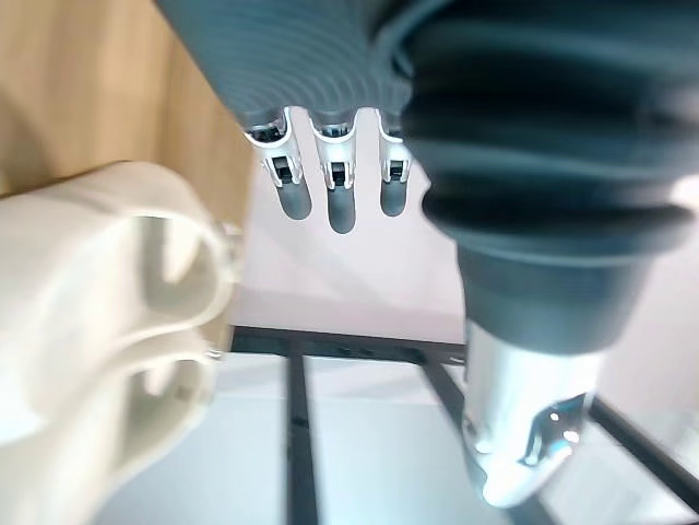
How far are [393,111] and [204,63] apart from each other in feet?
0.137

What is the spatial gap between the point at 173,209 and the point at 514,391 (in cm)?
16.5

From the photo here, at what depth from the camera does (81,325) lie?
5.63 inches

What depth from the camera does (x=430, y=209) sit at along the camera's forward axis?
0.066 m

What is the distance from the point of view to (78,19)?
0.488ft

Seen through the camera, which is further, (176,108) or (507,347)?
(176,108)

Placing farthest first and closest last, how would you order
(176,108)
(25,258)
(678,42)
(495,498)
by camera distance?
(176,108) → (25,258) → (495,498) → (678,42)

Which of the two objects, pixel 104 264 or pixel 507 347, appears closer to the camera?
pixel 507 347

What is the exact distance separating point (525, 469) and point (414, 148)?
2.93 inches

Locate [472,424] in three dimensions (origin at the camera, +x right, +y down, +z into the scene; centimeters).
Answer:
(2.6, 3.5, 7.5)

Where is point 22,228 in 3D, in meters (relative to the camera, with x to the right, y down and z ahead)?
(-0.123, -0.015, 0.119)

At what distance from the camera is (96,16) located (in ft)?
0.526

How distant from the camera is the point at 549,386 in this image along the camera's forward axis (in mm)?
65

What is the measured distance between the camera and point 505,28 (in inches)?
1.65

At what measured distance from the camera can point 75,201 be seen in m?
0.136

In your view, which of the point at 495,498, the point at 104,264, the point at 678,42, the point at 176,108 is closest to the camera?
the point at 678,42

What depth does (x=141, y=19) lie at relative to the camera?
0.193 metres

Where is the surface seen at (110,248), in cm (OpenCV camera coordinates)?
(-11.0, -1.0, 14.7)

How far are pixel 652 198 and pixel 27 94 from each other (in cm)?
20.2

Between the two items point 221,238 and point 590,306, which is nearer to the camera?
point 590,306

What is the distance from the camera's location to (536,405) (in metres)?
0.070
